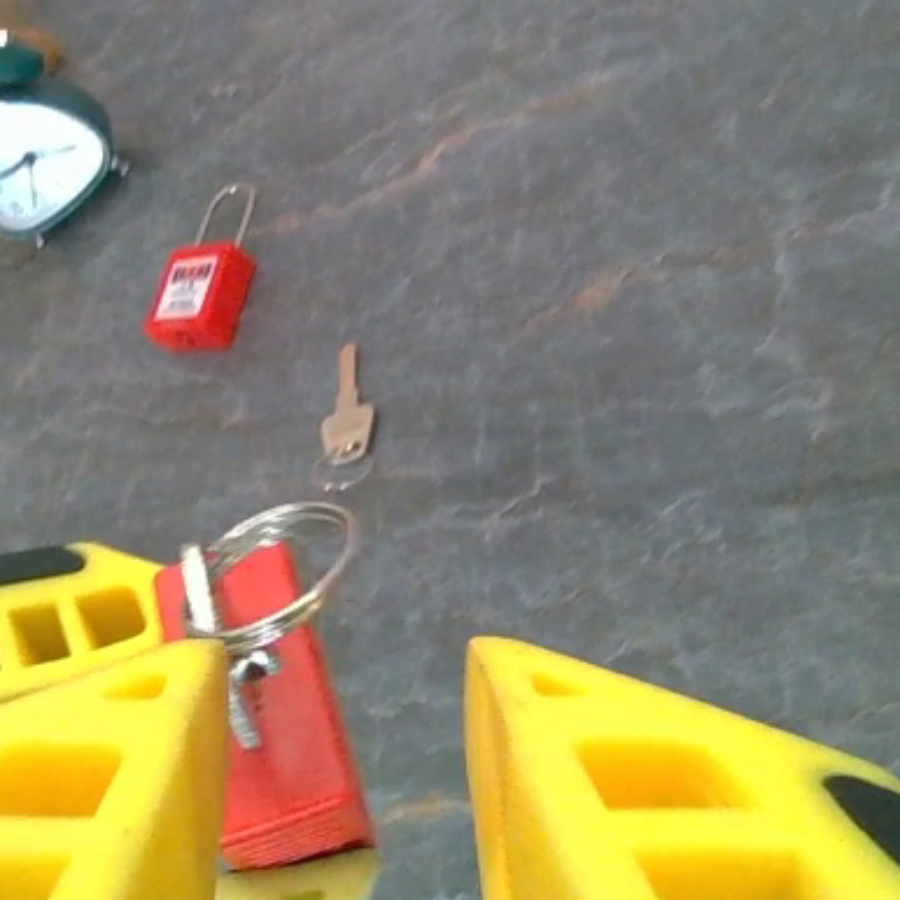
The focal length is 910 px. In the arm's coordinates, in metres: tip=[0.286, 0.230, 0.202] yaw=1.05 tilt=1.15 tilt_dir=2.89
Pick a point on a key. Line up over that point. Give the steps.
Key: pixel (348, 427)
Going straight down, the gripper lands at: (739, 857)
Gap right in the picture ≈ -0.106 m
Gap up in the picture ≈ 0.151 m
Picture right, in the arm's axes = (cos(yaw), sin(yaw)) = (cos(1.05), sin(1.05)) = (0.498, 0.867)
Picture up, in the arm's axes = (-sin(yaw), cos(yaw)) = (-0.867, 0.498)
Move = gap right · picture right + gap up · picture up = -0.106 · (0.498, 0.867) + 0.151 · (-0.867, 0.498) = (-0.184, -0.017) m
Goal = tip + move = (0.286, 0.230) + (-0.184, -0.017) = (0.102, 0.213) m
Distance to move = √((-0.184)² + (-0.017)²) = 0.185 m
Lined up to begin with (within 0.02 m)? 0.185 ≥ 0.02, so no
